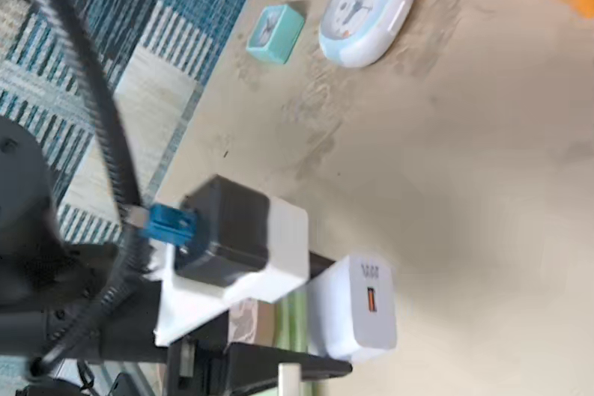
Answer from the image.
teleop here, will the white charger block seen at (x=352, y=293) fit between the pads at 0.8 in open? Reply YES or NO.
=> NO
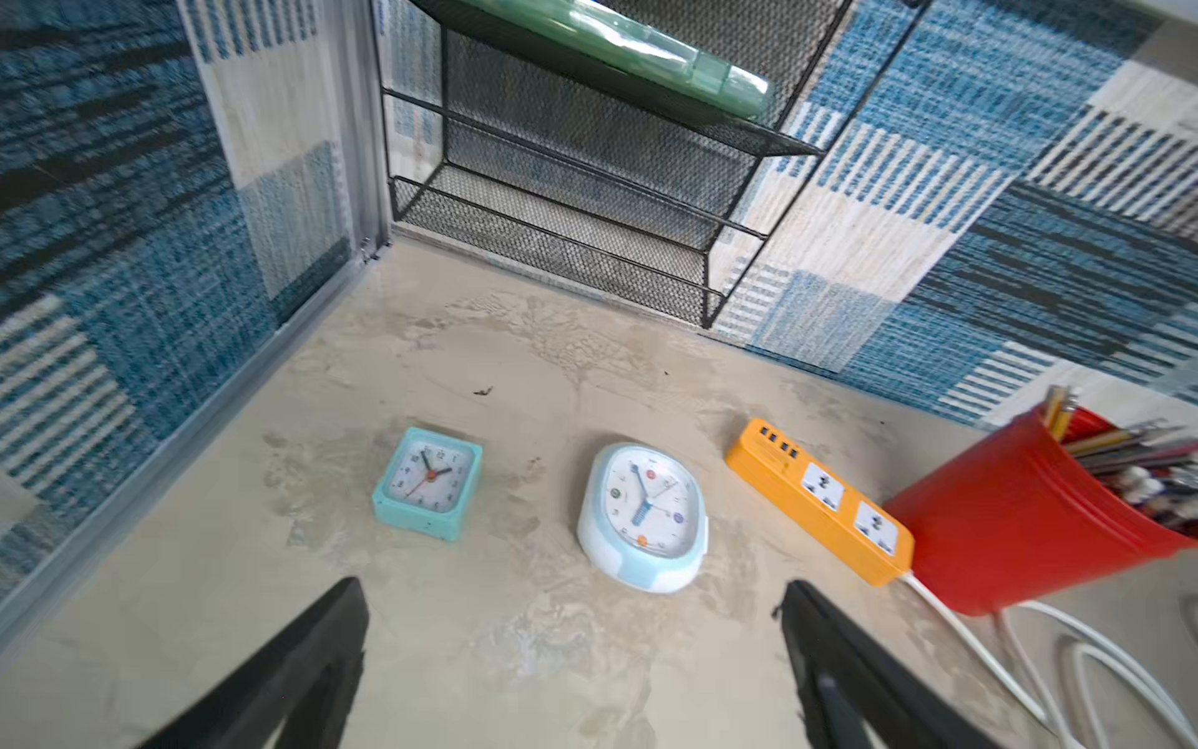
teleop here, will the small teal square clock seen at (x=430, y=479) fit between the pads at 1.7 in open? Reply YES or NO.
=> NO
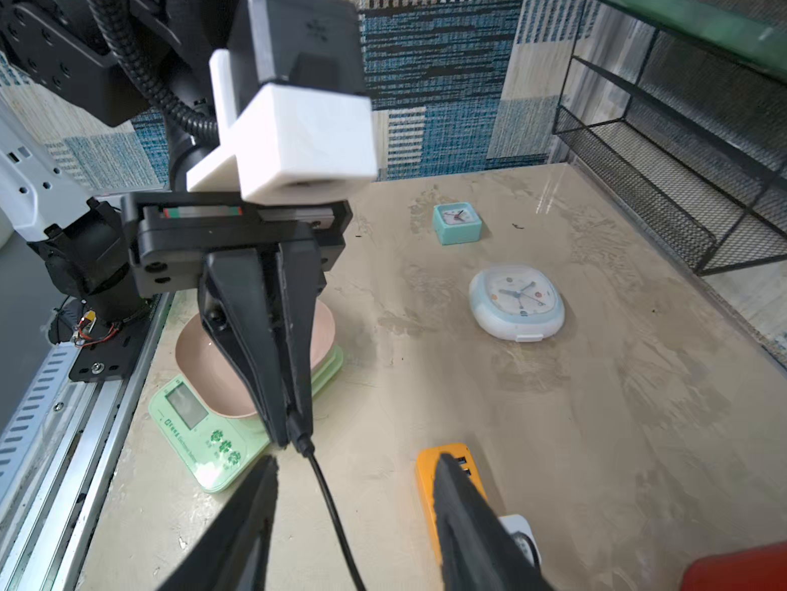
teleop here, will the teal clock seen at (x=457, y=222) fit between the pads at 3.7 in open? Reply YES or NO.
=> YES
